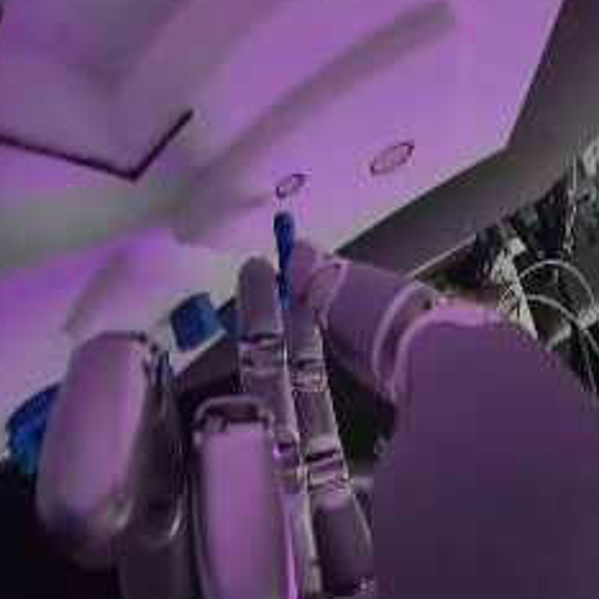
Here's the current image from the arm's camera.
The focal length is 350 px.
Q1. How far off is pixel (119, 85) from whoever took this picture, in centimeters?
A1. 5.2

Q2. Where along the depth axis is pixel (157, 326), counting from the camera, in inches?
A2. 7.5

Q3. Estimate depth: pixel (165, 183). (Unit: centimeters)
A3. 10.6

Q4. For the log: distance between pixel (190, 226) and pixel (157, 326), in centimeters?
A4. 7.9

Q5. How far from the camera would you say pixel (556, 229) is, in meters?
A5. 0.555

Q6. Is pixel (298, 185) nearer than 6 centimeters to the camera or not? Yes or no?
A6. no

